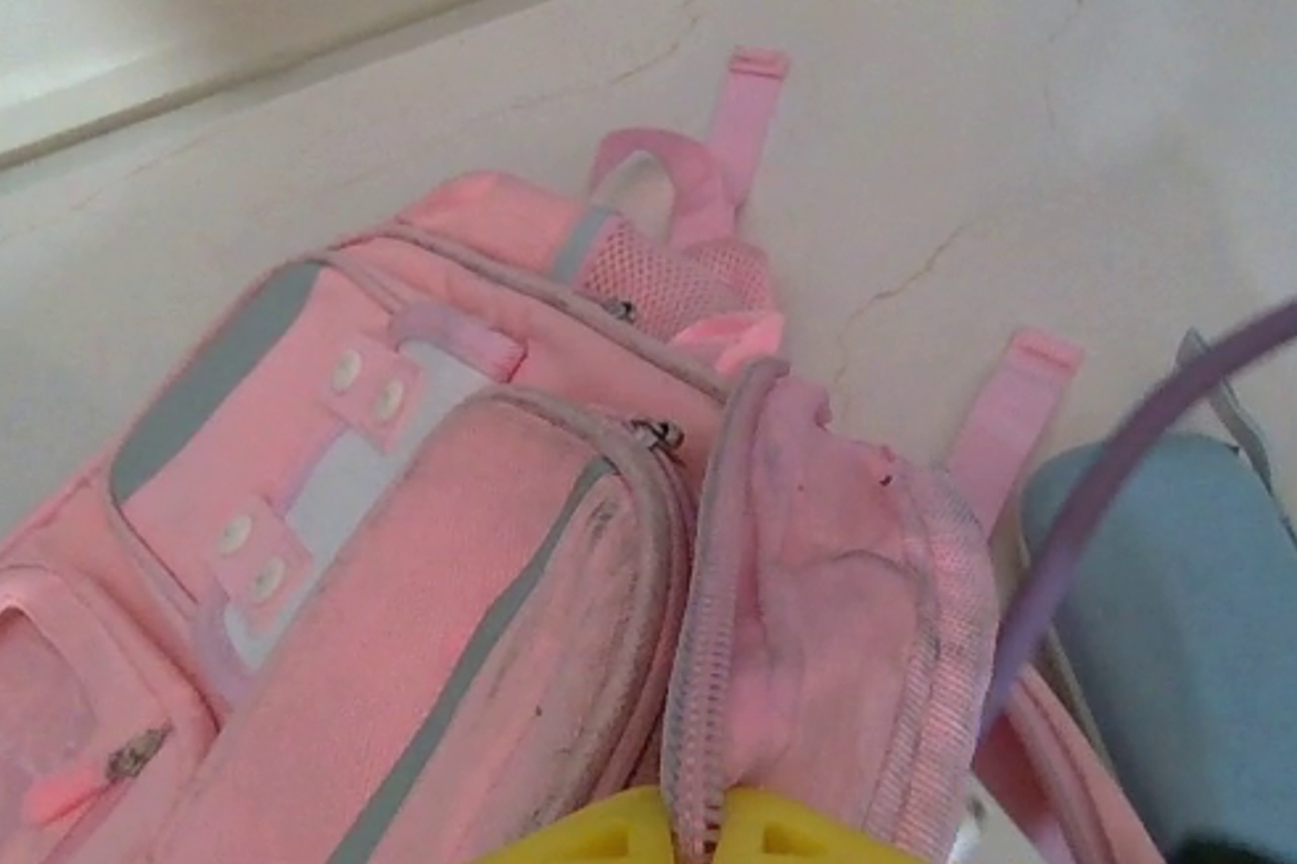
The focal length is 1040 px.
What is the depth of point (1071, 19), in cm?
47.0
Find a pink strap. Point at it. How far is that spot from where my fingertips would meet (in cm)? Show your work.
Where the fingertips would meet: pixel (697, 847), depth ~ 9.4 cm
Pink strap: pixel (1010, 416), depth ~ 38.4 cm
Forward = object depth - fingertip depth = 38.4 - 9.4 = 29.0 cm
Right of the fingertips ~ 12.0 cm
Down from the fingertips ~ -5.1 cm
Distance = sqrt(forward**2 + right**2 + down**2) = sqrt(29.0**2 + 12.0**2 + (-5.1)**2) = 31.8 cm
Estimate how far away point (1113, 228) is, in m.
0.42
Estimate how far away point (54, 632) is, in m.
0.34
